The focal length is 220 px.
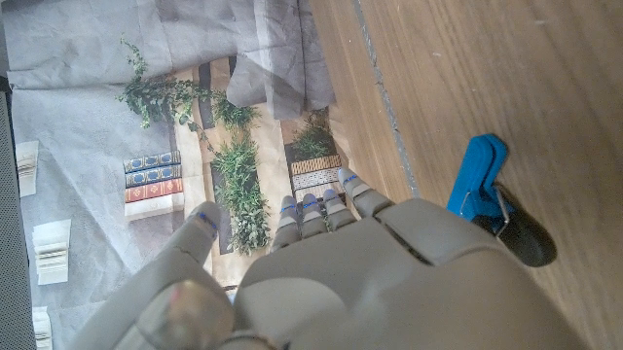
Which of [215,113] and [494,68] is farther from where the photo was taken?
[215,113]

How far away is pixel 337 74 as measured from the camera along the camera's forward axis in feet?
1.522

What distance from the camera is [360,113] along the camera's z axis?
0.380 metres

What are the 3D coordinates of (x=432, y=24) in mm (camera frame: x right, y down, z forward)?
(95, -107, 164)

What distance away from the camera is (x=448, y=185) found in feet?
0.635

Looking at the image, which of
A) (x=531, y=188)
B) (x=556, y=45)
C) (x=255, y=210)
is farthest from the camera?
(x=255, y=210)

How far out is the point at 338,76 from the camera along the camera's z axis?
0.461 m

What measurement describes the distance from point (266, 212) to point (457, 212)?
0.410 m

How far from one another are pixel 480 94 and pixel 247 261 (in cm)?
48.7

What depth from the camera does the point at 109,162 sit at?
0.543 m

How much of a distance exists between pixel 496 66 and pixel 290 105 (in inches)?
17.84

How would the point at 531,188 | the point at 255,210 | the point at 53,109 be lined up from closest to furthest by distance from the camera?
the point at 531,188 → the point at 255,210 → the point at 53,109

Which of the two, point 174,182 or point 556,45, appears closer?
point 556,45

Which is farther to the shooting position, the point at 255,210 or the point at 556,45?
the point at 255,210

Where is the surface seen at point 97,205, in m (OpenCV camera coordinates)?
(-0.507, 0.057, 0.529)

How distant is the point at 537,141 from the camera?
0.111 metres

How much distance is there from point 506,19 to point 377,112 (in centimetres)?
19.8

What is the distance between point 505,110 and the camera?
124mm

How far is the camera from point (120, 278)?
0.503 metres

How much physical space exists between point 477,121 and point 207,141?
0.528 metres

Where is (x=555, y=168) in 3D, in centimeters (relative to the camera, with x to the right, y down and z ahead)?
(12.2, -0.5, 10.7)

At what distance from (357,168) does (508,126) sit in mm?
378

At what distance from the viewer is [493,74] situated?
12.6 cm
